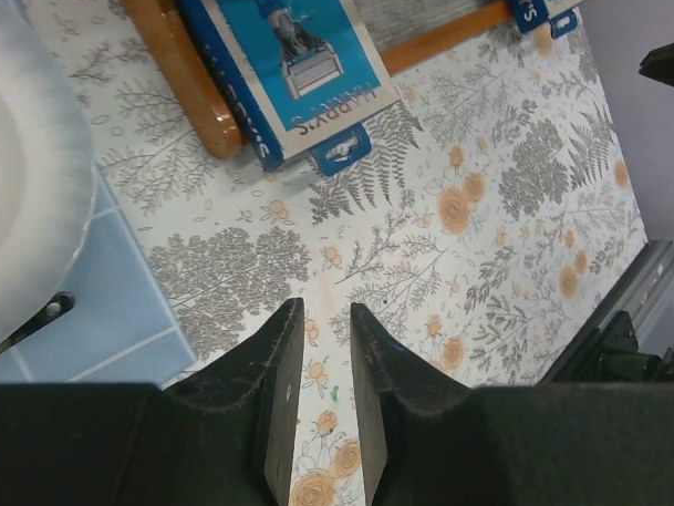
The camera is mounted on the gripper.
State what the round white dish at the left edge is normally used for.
It is normally used for holding or serving food.
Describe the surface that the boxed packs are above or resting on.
It is a flat, whitish surface with a printed botanical design.
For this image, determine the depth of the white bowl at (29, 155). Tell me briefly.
0.219 meters, roughly.
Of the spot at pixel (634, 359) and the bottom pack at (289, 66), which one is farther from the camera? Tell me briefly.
the spot at pixel (634, 359)
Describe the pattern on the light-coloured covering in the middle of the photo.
Grey leaves and ferns with orange flowers
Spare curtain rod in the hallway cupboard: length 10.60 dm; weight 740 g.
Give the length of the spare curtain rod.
10.60 dm
